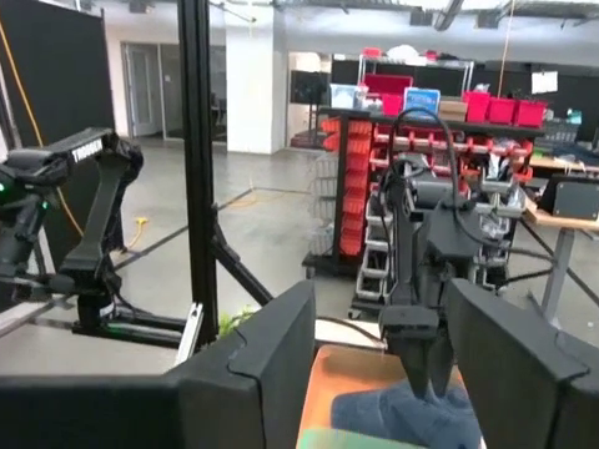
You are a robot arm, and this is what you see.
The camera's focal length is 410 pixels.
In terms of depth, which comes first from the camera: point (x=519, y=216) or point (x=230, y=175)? point (x=519, y=216)
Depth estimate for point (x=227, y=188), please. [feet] 16.3 ft
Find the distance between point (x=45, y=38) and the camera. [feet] 8.2 ft
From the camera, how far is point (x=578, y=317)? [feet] 8.7 ft
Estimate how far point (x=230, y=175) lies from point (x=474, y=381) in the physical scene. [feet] 18.0 ft
